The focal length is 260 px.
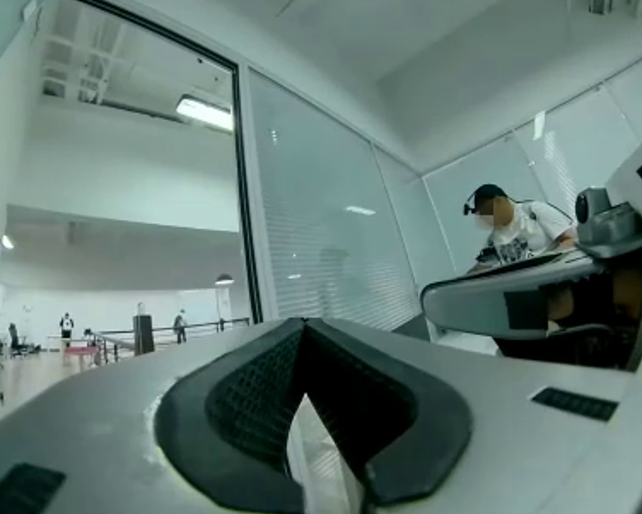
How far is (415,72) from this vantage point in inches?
105.74

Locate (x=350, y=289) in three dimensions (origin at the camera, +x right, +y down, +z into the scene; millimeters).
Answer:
(152, 167, 1341)

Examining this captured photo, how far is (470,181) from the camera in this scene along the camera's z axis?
8.732 ft

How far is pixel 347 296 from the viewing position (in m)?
1.31

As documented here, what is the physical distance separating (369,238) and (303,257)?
2.052ft

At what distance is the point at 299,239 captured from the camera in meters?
1.14

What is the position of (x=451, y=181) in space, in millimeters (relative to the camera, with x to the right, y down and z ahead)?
(1551, -822, 2793)

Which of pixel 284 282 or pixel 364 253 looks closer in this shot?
pixel 284 282

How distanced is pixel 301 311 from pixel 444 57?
3360 millimetres

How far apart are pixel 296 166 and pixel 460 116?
2.47 metres

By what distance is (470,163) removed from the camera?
262.8cm

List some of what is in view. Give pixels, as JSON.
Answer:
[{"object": "person", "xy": [533, 227]}]

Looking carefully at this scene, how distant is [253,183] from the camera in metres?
1.00

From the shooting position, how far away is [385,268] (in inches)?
65.37

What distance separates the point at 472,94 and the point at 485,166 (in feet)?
2.82

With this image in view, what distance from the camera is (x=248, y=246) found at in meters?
0.94

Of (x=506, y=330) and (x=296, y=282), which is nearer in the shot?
(x=506, y=330)

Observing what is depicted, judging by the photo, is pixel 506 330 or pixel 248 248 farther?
pixel 248 248
